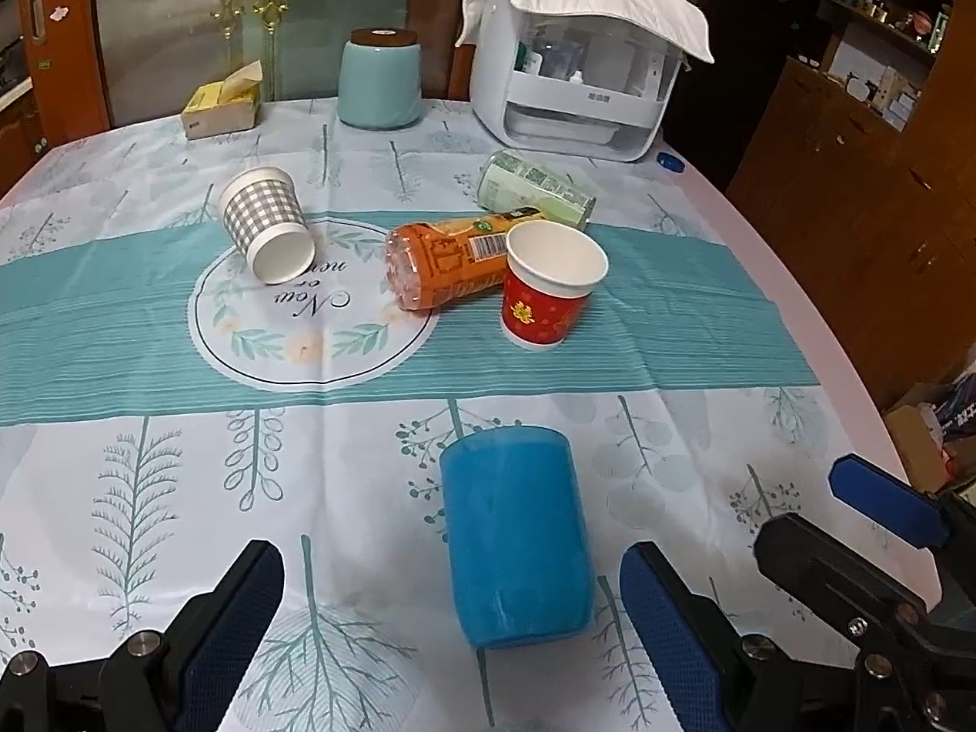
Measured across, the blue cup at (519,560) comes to 6.6 cm.
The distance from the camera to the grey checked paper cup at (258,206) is 31.3 cm.
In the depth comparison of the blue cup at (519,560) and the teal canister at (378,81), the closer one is the blue cup.
